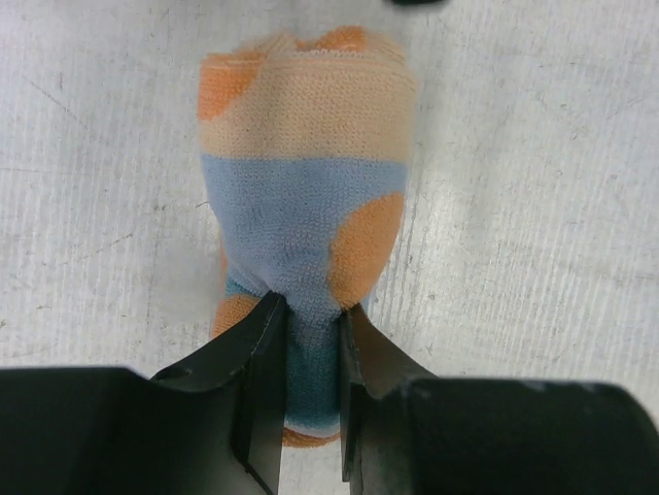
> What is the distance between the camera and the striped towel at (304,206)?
That's 111 mm.
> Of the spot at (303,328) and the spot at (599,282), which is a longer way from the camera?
It's the spot at (599,282).
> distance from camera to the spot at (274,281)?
Somewhere near 119 mm.
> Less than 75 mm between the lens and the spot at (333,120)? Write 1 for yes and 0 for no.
0
